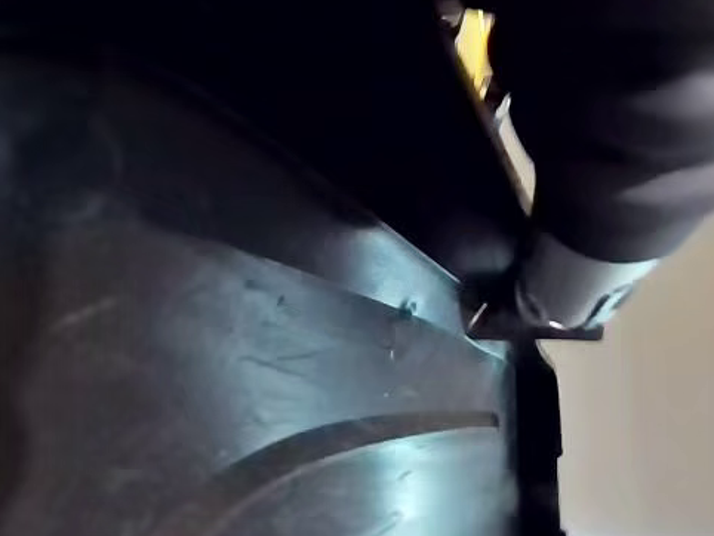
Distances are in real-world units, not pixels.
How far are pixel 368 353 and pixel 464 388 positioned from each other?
39 millimetres

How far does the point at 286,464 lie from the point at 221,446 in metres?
0.015

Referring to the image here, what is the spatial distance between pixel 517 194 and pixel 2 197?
0.326 feet

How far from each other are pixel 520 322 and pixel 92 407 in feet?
0.317

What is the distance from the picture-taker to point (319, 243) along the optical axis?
3.92 inches

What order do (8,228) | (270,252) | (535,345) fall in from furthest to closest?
(535,345) → (270,252) → (8,228)

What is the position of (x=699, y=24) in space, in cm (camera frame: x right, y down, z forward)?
(3.2, -2.3, 4.2)

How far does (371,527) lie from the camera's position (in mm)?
104

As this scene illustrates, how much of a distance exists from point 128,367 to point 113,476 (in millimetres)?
16

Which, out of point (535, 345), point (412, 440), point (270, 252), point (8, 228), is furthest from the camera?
point (535, 345)

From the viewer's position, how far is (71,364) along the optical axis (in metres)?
0.068

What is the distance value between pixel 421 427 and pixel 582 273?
5.7 centimetres

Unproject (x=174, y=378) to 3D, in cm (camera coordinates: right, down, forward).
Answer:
(-3.0, 1.8, 7.8)

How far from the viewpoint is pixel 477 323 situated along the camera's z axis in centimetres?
13.0

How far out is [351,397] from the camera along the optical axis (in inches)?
4.09

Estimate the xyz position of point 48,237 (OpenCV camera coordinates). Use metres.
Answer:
(-0.044, -0.004, 0.068)

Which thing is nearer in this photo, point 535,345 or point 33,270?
point 33,270

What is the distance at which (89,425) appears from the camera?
68mm

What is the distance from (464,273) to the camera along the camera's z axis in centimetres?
12.2

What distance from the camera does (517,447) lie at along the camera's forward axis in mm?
158

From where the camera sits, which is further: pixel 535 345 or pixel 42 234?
pixel 535 345

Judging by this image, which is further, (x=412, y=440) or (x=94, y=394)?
(x=412, y=440)

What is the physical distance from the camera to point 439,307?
0.122 meters
